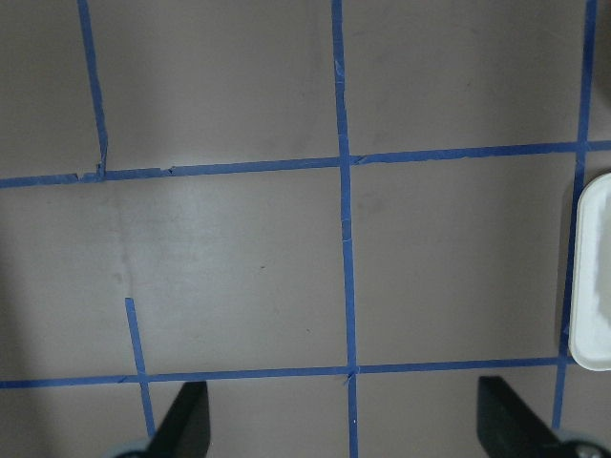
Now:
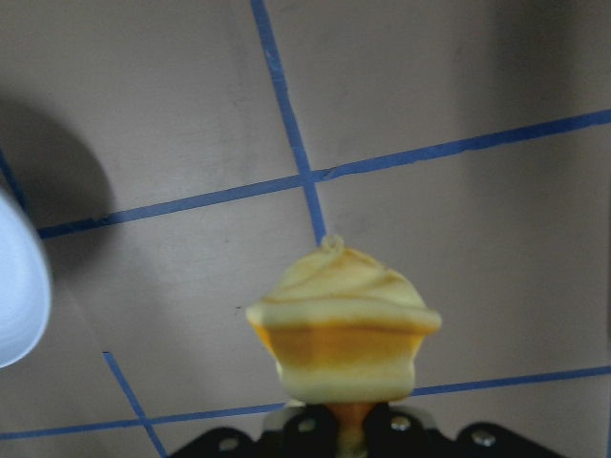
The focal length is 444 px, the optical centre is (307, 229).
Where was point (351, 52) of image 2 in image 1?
[395, 72]
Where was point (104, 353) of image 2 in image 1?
[126, 299]
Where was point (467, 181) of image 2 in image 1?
[463, 181]
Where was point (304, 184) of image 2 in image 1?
[341, 165]
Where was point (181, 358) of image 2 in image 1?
[199, 312]
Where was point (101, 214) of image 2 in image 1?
[169, 165]
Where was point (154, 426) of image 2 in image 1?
[150, 384]
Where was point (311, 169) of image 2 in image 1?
[350, 154]
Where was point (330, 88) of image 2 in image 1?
[376, 94]
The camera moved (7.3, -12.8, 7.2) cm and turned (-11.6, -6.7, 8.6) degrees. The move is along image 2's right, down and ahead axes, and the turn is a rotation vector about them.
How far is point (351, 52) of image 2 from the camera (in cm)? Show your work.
In image 1: (395, 72)
Lens distortion: small
With the camera's turn undone = (395, 72) rotated by (11.6, 6.7, -8.6) degrees = (427, -63)
Shift in y = -63 - 52 = -115 px
Pixels from centre = -63 - 229 = -292 px
Depth = (focal length × move down - pixels from centre × move ahead) / shift = (444 × (-12.8) - (-292) × 7.2) / (-115) = (-5683.2 - (-2102.4)) / (-115) = -3580.8 / (-115) = 31.1 cm
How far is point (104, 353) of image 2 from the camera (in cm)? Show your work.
In image 1: (126, 299)
Lens distortion: small
With the camera's turn undone = (126, 299) rotated by (11.6, 6.7, -8.6) degrees = (191, 229)
Shift in y = 229 - 353 = -124 px
Pixels from centre = 229 - 229 = 0 px
Depth = (focal length × move down - pixels from centre × move ahead) / shift = (444 × (-12.8) - 0 × 7.2) / (-124) = (-5683.2 - 0) / (-124) = -5683.2 / (-124) = 45.8 cm
